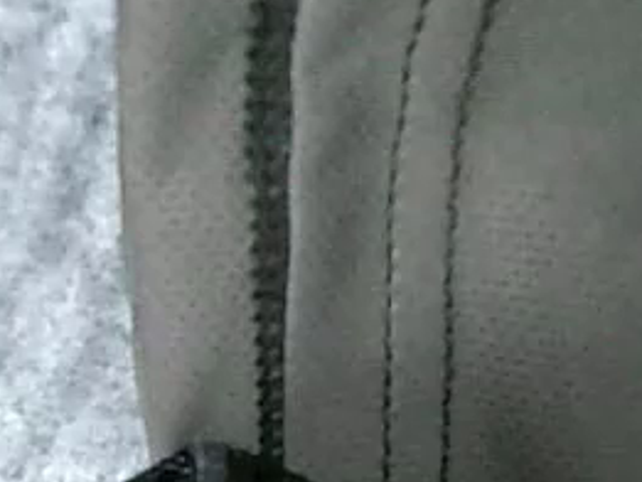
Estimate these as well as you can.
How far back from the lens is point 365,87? 109 mm
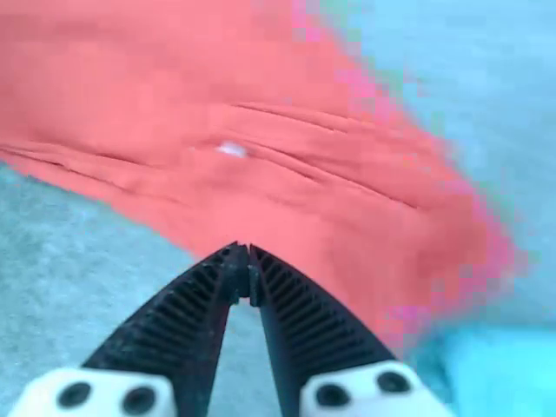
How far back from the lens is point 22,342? 223 mm
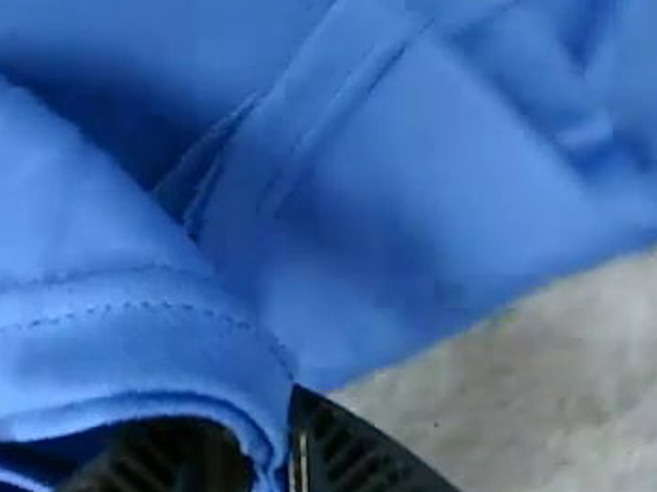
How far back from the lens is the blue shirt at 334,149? 204 mm
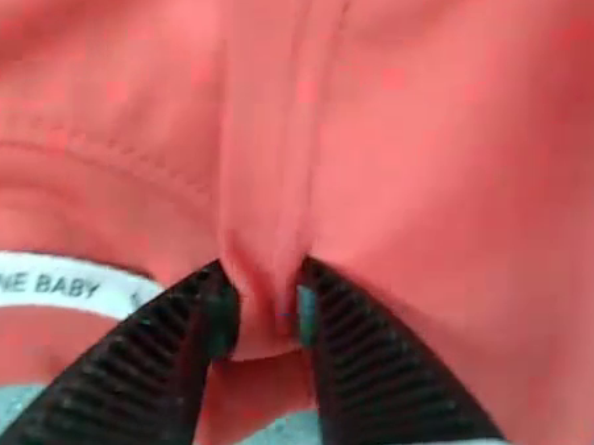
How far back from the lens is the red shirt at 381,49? 108 mm
